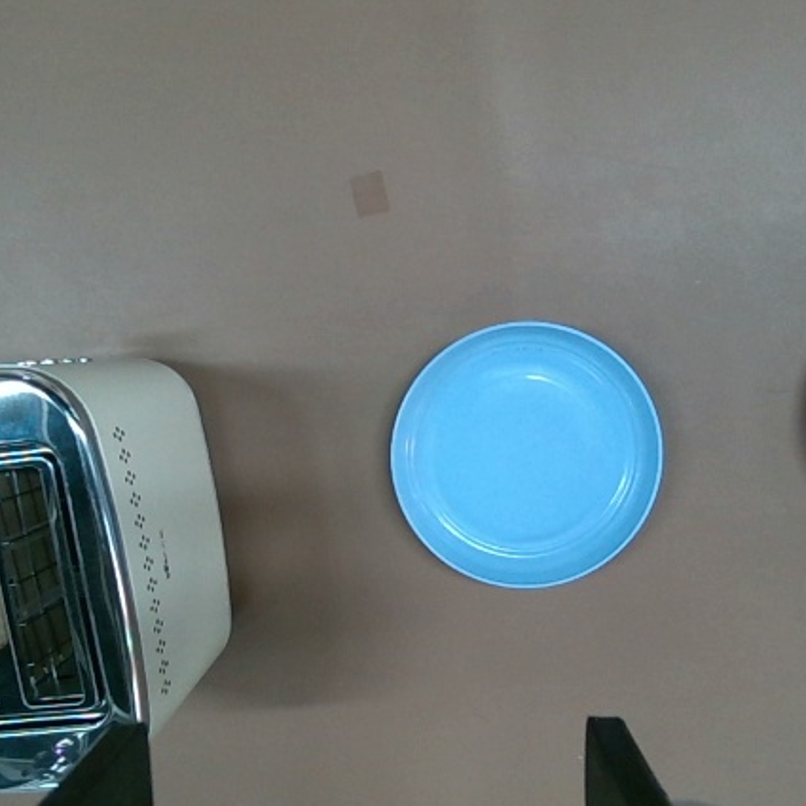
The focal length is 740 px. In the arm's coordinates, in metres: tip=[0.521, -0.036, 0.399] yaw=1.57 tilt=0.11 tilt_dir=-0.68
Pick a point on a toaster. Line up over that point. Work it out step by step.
Toaster: at (78, 457)
Going straight down, the gripper lands at: (442, 446)
Gap right in the picture: about -0.190 m
Gap up in the picture: about 0.023 m
Picture right, in the arm's axes = (cos(yaw), sin(yaw)) = (cos(1.57), sin(1.57)) = (0.001, 1.000)
Picture up, in the arm's axes = (-sin(yaw), cos(yaw)) = (-1.000, 0.001)
Move = gap right * picture right + gap up * picture up = -0.190 * (0.001, 1.000) + 0.023 * (-1.000, 0.001) = (-0.023, -0.190) m
Target = tip + move = (0.521, -0.036) + (-0.023, -0.190) = (0.498, -0.226) m
Distance to move = sqrt((-0.023)^2 + (-0.190)^2) = 0.191 m
Lined up already (within 0.02 m)? 0.191 >= 0.02, so no
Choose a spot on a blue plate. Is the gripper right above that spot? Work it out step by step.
Blue plate: at (530, 433)
Going straight down, the gripper lands at: (442, 446)
Gap right in the picture: about 0.066 m
Gap up in the picture: about 0.010 m
Picture right, in the arm's axes = (cos(yaw), sin(yaw)) = (cos(1.57), sin(1.57)) = (0.001, 1.000)
Picture up, in the arm's axes = (-sin(yaw), cos(yaw)) = (-1.000, 0.001)
Move = gap right * picture right + gap up * picture up = 0.066 * (0.001, 1.000) + 0.010 * (-1.000, 0.001) = (-0.010, 0.066) m
Target = tip + move = (0.521, -0.036) + (-0.010, 0.066) = (0.511, 0.030) m
Distance to move = sqrt((-0.010)^2 + 0.066^2) = 0.067 m
Lined up (within 0.02 m)? 0.067 >= 0.02, so no
